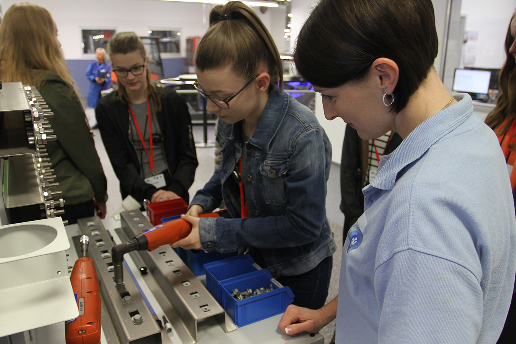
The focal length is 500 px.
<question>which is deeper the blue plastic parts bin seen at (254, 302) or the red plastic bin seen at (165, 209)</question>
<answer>It's the red plastic bin.</answer>
